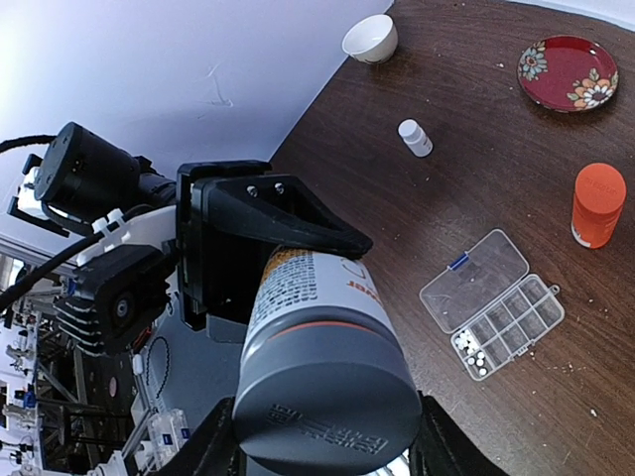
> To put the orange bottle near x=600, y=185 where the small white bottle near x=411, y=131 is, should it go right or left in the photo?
Left
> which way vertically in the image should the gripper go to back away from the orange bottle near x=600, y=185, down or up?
Down
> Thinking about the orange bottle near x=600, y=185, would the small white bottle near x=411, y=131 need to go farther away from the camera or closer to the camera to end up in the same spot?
Closer
